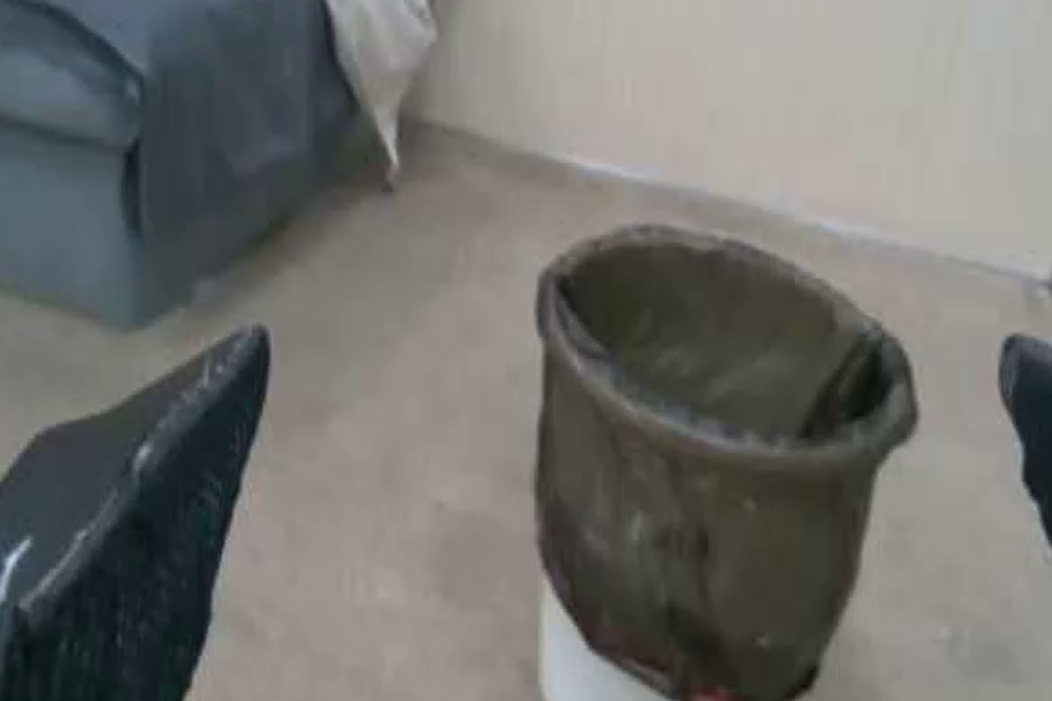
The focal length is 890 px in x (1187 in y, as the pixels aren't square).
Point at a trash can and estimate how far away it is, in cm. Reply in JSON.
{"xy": [710, 506], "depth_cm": 52.2}
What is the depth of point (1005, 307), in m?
1.394
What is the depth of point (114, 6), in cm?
86.3
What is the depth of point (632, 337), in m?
0.705
